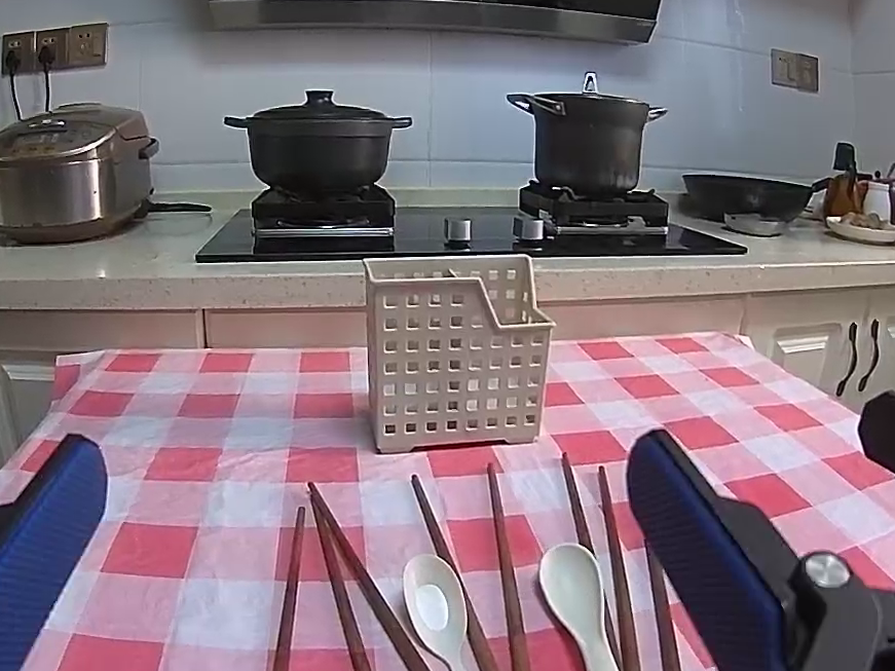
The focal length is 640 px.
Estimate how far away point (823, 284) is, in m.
0.783
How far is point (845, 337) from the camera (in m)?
0.837
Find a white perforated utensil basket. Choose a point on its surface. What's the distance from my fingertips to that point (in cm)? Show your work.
Where the fingertips would meet: at (366, 427), depth: about 13.1 cm
White perforated utensil basket: at (458, 334), depth: about 48.8 cm
Ahead = object depth - fingertip depth = 48.8 - 13.1 = 35.7 cm
Right of the fingertips: about 7.1 cm
Down from the fingertips: about 2.1 cm
Distance = sqrt(ahead^2 + right^2 + down^2) = sqrt(35.7^2 + 7.1^2 + 2.1^2) = 36.5 cm
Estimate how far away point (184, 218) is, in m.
1.142
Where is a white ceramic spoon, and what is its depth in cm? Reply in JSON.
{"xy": [435, 603], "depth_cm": 31.5}
